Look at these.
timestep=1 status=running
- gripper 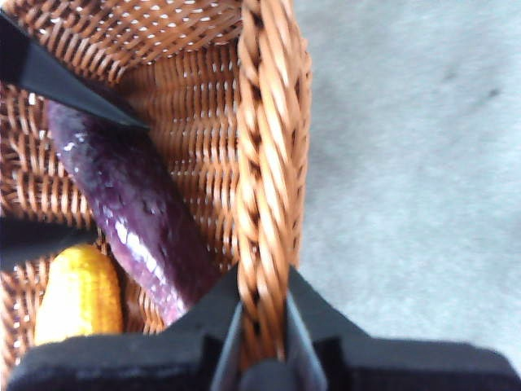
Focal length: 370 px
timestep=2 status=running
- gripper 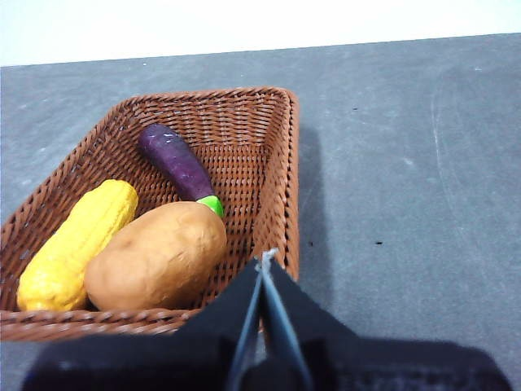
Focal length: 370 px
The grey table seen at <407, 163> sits 37 centimeters from the camera.
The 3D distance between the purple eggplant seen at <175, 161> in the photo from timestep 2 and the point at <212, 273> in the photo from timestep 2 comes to 11 centimeters.
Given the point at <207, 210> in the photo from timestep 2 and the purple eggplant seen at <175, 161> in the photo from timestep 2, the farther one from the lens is the purple eggplant seen at <175, 161> in the photo from timestep 2.
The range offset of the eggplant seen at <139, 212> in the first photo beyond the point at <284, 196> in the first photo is 9 centimeters.
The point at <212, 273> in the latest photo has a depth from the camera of 26 centimeters.
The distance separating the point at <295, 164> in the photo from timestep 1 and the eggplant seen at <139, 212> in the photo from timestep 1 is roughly 10 centimeters.
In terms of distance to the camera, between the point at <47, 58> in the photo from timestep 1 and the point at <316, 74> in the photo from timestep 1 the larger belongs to the point at <316, 74> in the photo from timestep 1.
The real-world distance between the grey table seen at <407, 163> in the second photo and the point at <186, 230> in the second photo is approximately 25 centimeters.
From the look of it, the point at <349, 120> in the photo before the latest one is 23 centimeters from the camera.
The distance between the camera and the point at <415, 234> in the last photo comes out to 29 centimeters.
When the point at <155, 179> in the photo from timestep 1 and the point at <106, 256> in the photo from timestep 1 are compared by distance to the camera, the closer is the point at <155, 179> in the photo from timestep 1.
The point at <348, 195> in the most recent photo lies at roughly 34 centimeters from the camera.
